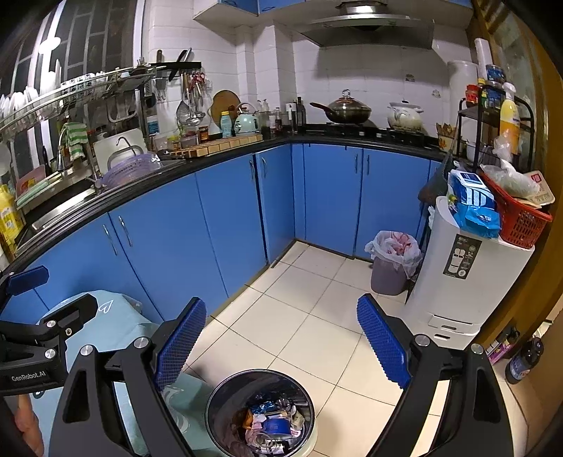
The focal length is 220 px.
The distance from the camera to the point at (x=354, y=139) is 104.2cm.
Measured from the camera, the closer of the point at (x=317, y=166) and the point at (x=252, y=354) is the point at (x=252, y=354).
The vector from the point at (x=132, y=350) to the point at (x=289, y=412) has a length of 59.3cm.
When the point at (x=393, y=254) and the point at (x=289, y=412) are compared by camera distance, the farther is the point at (x=393, y=254).
